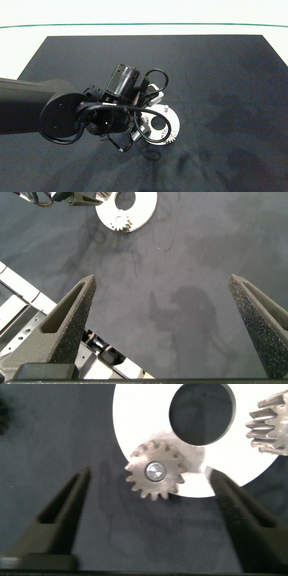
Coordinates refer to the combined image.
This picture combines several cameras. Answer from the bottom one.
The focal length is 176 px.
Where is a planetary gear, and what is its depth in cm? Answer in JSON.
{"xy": [155, 470], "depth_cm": 11.7}
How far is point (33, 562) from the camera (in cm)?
6.2
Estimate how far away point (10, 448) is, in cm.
16.3
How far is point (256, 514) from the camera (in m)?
0.09
